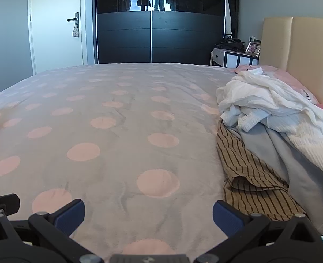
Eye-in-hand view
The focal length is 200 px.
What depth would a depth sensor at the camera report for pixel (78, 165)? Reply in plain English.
Its depth is about 0.361 m.

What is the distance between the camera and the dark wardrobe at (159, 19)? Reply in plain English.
Looks like 2.177 m.

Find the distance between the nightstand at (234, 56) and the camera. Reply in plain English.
Roughly 1.668 m from the viewpoint.

